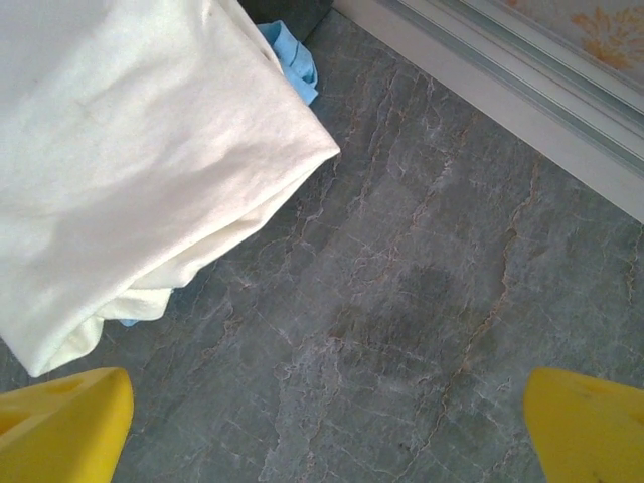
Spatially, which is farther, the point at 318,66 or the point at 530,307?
the point at 318,66

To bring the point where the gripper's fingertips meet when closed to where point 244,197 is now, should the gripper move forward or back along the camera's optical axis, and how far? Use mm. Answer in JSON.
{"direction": "forward", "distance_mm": 101}

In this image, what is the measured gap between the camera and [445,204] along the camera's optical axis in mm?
224

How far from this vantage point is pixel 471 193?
22.1cm

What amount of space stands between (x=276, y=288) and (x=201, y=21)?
148 mm

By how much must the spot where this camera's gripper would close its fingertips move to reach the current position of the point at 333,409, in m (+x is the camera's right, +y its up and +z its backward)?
(0.004, -0.063, -0.131)

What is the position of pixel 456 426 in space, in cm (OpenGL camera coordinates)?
(7.0, -10.0, -20.9)

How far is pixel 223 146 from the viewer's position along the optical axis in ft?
0.65

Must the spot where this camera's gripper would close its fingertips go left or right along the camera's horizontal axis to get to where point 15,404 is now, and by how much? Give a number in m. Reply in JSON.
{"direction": "left", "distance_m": 0.058}

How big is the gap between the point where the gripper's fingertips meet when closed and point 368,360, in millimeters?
137

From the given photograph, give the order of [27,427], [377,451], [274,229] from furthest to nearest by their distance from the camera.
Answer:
[274,229]
[377,451]
[27,427]

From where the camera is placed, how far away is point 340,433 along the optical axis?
222 mm

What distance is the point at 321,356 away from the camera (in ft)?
0.75

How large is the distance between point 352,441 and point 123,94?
219 mm

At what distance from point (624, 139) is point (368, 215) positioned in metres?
0.14

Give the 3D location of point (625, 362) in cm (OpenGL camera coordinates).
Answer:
(15.0, -6.2, -19.5)

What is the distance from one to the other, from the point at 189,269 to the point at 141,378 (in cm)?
11.8

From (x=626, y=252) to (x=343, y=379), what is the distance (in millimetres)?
164

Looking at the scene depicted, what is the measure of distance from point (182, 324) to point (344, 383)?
11.1 cm

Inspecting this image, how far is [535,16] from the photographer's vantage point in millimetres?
258

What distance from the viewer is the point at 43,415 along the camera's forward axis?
0.07 m

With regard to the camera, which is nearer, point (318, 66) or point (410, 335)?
point (410, 335)

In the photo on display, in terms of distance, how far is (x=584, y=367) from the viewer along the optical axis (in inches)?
7.83

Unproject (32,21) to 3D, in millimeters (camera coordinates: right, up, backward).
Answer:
(-146, 108, -195)

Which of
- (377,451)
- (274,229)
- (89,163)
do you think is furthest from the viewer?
(274,229)

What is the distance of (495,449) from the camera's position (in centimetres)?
20.3

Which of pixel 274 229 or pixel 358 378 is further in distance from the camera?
pixel 274 229
